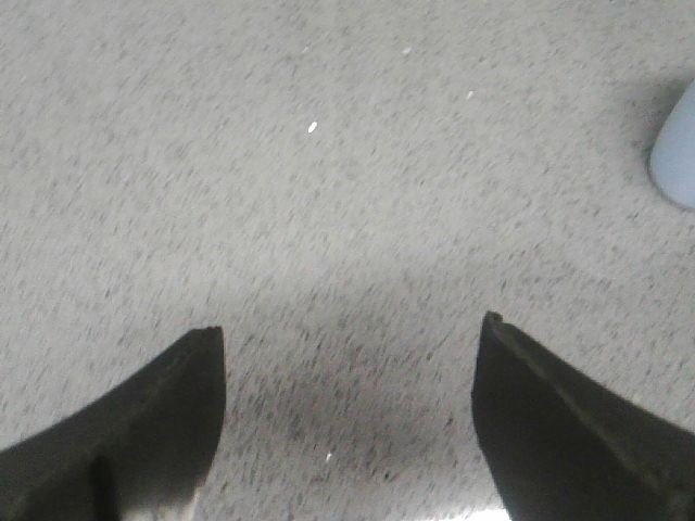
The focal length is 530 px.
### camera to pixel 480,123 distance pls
0.329 m

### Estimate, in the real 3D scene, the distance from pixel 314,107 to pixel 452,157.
0.091 m

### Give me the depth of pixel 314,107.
0.334 m

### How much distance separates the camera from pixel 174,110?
0.333 m

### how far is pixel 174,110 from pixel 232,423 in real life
0.191 m

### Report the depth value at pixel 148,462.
0.081 m

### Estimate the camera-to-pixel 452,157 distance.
0.320 m

